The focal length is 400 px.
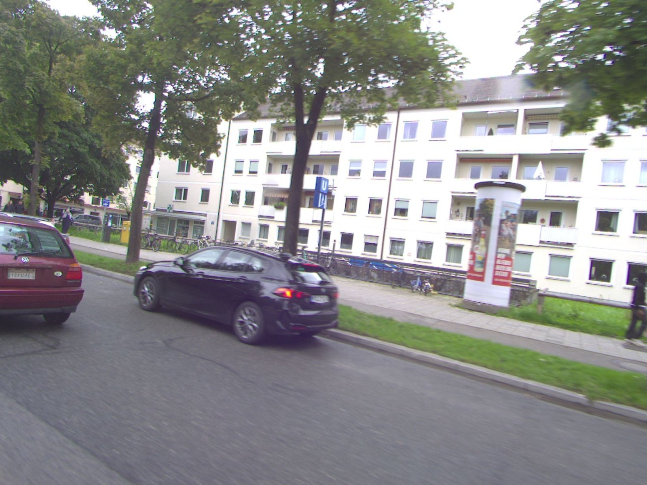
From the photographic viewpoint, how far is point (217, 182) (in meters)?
41.1

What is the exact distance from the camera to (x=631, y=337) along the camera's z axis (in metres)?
9.72

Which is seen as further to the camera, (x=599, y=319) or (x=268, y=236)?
(x=268, y=236)

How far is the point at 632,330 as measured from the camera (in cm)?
975

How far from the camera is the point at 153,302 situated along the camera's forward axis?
756 centimetres

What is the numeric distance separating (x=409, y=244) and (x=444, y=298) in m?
15.0

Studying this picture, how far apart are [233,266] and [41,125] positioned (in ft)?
50.9

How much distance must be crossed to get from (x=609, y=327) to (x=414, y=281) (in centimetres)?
681

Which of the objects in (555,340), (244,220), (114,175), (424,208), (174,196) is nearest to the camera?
(555,340)

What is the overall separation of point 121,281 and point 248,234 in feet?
89.2

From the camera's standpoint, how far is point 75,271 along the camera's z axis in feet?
16.2

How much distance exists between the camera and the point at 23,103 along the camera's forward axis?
17696 mm

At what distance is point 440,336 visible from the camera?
814cm

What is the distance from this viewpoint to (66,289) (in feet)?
16.1

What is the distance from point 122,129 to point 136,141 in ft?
2.02

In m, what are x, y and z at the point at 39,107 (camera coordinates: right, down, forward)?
(-12.07, -5.53, 17.42)

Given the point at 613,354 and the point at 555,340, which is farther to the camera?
the point at 555,340

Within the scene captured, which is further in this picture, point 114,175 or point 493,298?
point 114,175

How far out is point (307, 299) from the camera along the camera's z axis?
20.6 feet

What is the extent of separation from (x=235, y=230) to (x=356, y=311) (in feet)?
113

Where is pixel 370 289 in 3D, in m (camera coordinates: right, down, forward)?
(1.81, 1.75, 15.38)

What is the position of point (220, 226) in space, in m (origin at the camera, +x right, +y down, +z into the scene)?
(-10.37, -1.55, 40.42)

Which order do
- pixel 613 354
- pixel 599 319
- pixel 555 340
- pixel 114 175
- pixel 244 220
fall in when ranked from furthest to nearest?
pixel 244 220
pixel 114 175
pixel 599 319
pixel 555 340
pixel 613 354
